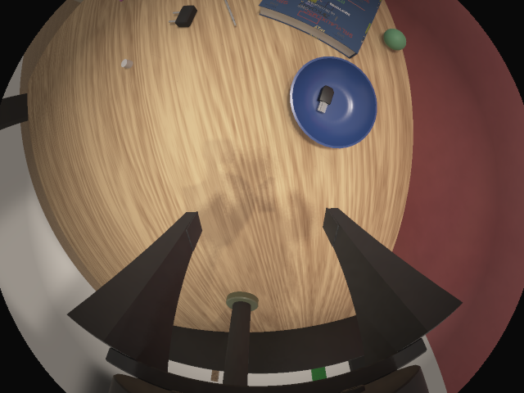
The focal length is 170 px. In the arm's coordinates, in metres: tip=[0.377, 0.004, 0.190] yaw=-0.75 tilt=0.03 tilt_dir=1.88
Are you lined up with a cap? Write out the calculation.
Cap: pixel (127, 64)
Where the gripper would land: (263, 156)
Error right in the picture ~ -0.226 m
Error up in the picture ~ 0.193 m
Picture right, in the arm's axes = (cos(yaw), sin(yaw)) = (cos(-0.75), sin(-0.75)) = (0.732, -0.682)
Picture up, in the arm's axes = (-sin(yaw), cos(yaw)) = (0.682, 0.732)
Move = error right * picture right + error up * picture up = -0.226 * (0.732, -0.682) + 0.193 * (0.682, 0.732) = (-0.034, 0.295) m
New position = tip + move = (0.377, 0.004) + (-0.034, 0.295) = (0.343, 0.299) m
Length of the move = sqrt((-0.034)**2 + 0.295**2) = 0.297 m
Lined up (within 0.02 m)? 0.297 >= 0.02, so no
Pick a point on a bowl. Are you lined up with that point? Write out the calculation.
Bowl: pixel (344, 108)
Where the gripper would land: (263, 156)
Error right in the picture ~ 0.124 m
Error up in the picture ~ 0.080 m
Picture right, in the arm's axes = (cos(yaw), sin(yaw)) = (cos(-0.75), sin(-0.75)) = (0.732, -0.682)
Picture up, in the arm's axes = (-sin(yaw), cos(yaw)) = (0.682, 0.732)
Move = error right * picture right + error up * picture up = 0.124 * (0.732, -0.682) + 0.080 * (0.682, 0.732) = (0.145, -0.026) m
New position = tip + move = (0.377, 0.004) + (0.145, -0.026) = (0.522, -0.022) m
Length of the move = sqrt(0.145**2 + (-0.026)**2) = 0.147 m
Lined up (within 0.02 m)? 0.147 >= 0.02, so no
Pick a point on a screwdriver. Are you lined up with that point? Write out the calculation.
Screwdriver: pixel (230, 13)
Where the gripper would land: (263, 156)
Error right in the picture ~ -0.043 m
Error up in the picture ~ 0.239 m
Picture right, in the arm's axes = (cos(yaw), sin(yaw)) = (cos(-0.75), sin(-0.75)) = (0.732, -0.682)
Picture up, in the arm's axes = (-sin(yaw), cos(yaw)) = (0.682, 0.732)
Move = error right * picture right + error up * picture up = -0.043 * (0.732, -0.682) + 0.239 * (0.682, 0.732) = (0.132, 0.204) m
New position = tip + move = (0.377, 0.004) + (0.132, 0.204) = (0.509, 0.208) m
Length of the move = sqrt(0.132**2 + 0.204**2) = 0.243 m
Lined up (within 0.02 m)? 0.243 >= 0.02, so no
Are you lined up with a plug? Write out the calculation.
Plug: pixel (324, 98)
Where the gripper would land: (263, 156)
Error right in the picture ~ 0.087 m
Error up in the picture ~ 0.090 m
Picture right, in the arm's axes = (cos(yaw), sin(yaw)) = (cos(-0.75), sin(-0.75)) = (0.732, -0.682)
Picture up, in the arm's axes = (-sin(yaw), cos(yaw)) = (0.682, 0.732)
Move = error right * picture right + error up * picture up = 0.087 * (0.732, -0.682) + 0.090 * (0.682, 0.732) = (0.125, 0.007) m
New position = tip + move = (0.377, 0.004) + (0.125, 0.007) = (0.502, 0.011) m
Length of the move = sqrt(0.125**2 + 0.007**2) = 0.125 m
Lined up (within 0.02 m)? 0.125 >= 0.02, so no
